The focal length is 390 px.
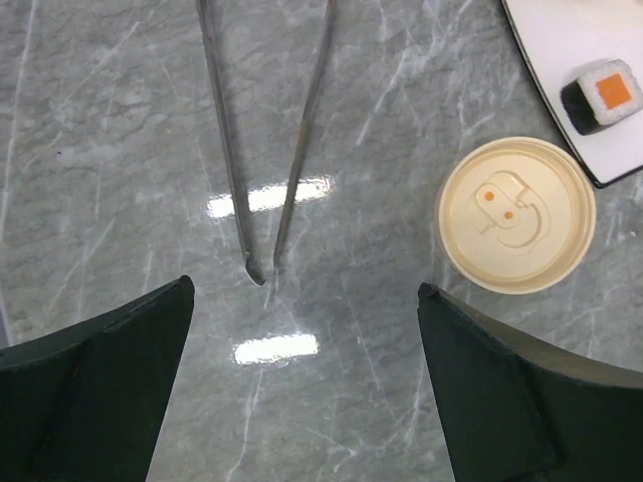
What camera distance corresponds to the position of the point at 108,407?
9.2cm

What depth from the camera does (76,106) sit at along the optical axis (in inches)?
12.27

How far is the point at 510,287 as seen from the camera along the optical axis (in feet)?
0.975

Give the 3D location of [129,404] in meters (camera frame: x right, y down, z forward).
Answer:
(-0.050, 0.042, 0.101)

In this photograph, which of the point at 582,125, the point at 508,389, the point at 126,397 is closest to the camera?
the point at 508,389

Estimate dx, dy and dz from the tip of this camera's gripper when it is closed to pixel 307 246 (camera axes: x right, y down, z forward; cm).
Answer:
(-0.4, -1.5, 16.5)

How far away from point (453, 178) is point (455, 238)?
4.6 centimetres

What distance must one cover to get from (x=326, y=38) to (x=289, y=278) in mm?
190

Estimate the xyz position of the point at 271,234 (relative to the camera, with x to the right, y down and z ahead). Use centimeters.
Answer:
(-3.9, -0.7, 31.4)

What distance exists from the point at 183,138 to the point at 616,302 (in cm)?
37.0

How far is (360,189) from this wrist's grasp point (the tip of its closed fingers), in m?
0.176

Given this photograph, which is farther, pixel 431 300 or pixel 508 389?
pixel 431 300

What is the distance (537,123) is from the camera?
1.001 ft

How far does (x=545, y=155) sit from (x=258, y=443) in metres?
0.322

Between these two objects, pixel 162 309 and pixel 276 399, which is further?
pixel 276 399

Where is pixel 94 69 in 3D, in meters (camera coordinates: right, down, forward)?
(-0.179, -0.138, 0.310)

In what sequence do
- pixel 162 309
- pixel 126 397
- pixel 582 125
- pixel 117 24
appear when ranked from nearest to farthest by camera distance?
pixel 126 397, pixel 162 309, pixel 582 125, pixel 117 24

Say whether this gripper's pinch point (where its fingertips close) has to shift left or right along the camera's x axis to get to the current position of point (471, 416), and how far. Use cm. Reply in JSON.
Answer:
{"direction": "right", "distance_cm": 4.3}

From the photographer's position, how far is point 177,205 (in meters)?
0.314

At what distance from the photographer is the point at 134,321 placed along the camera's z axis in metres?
0.103

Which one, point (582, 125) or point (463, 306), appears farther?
point (582, 125)

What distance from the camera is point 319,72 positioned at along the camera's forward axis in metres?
0.306

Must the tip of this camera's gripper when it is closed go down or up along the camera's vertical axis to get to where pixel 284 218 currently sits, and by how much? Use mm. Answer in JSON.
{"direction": "up", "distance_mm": 38}

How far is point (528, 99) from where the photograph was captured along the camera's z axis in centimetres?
30.4

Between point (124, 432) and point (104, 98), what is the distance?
0.294 meters

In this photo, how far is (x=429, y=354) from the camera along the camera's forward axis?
134 millimetres

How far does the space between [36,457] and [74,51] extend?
338 millimetres
